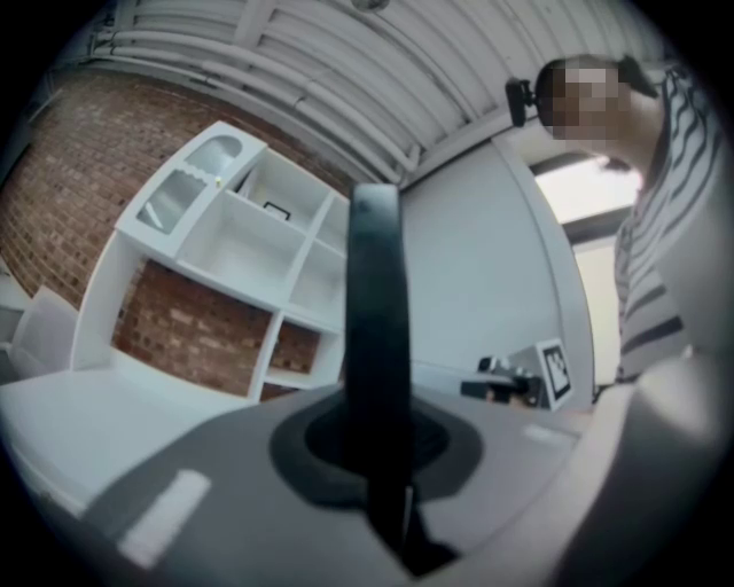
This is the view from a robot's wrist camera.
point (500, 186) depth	0.70 m.
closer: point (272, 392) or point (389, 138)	Point (272, 392).
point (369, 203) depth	0.07 m.
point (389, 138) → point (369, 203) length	1.45 m.
